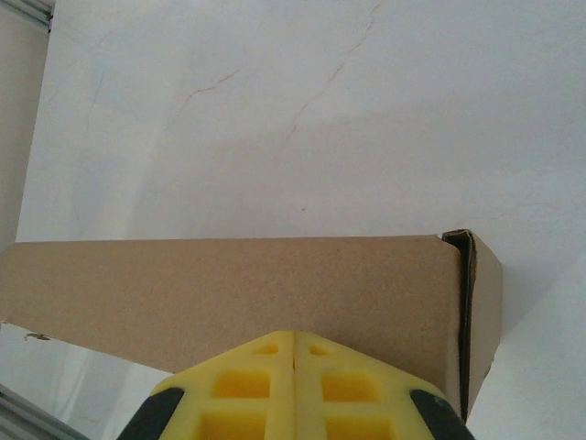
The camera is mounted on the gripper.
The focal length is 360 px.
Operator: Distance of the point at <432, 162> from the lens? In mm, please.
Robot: approximately 258mm
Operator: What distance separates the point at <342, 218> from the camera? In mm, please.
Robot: approximately 290mm
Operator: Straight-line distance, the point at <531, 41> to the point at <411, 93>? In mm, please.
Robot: approximately 80mm
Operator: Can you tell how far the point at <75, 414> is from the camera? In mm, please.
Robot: approximately 445mm
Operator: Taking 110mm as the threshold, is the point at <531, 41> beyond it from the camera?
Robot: yes
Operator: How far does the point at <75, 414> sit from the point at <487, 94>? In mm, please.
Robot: approximately 559mm
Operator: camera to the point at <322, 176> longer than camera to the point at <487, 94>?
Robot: yes
